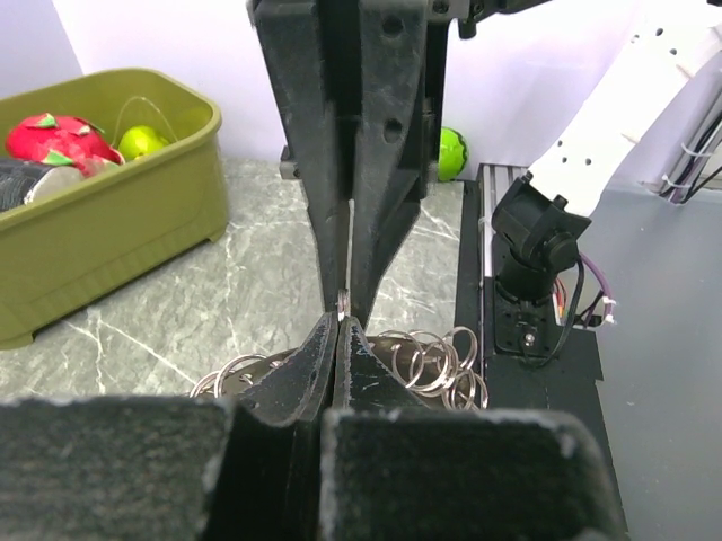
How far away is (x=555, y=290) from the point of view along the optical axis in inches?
21.48

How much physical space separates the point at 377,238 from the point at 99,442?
0.141 meters

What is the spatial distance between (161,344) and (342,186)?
411 mm

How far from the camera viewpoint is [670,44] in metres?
0.351

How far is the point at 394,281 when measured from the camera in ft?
1.859

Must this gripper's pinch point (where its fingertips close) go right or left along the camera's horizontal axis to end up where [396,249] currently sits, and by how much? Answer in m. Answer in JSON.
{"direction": "right", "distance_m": 0.023}

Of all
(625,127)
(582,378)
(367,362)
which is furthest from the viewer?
(582,378)

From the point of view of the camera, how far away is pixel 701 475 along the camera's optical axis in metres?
0.393

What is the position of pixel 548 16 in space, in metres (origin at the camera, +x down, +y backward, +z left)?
(-0.344, -0.584, -0.253)

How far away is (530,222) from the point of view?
0.436 meters

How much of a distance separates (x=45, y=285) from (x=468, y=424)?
1.804 feet

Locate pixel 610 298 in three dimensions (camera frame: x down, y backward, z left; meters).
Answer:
(0.030, -0.536, -0.307)

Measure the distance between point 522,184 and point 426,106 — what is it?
0.298 m

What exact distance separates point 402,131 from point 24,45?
30.90 inches

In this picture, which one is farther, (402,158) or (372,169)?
(402,158)

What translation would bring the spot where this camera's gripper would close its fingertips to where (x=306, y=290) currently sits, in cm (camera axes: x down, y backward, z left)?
(0.4, -40.8, 6.1)

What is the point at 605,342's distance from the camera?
0.496 meters

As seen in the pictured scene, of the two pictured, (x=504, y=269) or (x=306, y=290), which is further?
(x=306, y=290)

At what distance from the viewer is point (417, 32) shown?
141 millimetres

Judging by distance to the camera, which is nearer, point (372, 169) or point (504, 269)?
point (372, 169)

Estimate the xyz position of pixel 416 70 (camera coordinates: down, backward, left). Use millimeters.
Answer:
(-68, -147, -19)

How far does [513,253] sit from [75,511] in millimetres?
511

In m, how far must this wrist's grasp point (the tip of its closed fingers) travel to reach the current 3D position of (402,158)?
0.077

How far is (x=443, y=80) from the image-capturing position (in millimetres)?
187

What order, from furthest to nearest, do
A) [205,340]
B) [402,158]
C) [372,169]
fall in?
[205,340]
[402,158]
[372,169]

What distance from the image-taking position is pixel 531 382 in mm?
459

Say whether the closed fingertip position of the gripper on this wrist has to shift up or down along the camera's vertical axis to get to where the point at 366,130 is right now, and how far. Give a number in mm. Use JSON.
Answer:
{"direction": "up", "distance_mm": 69}
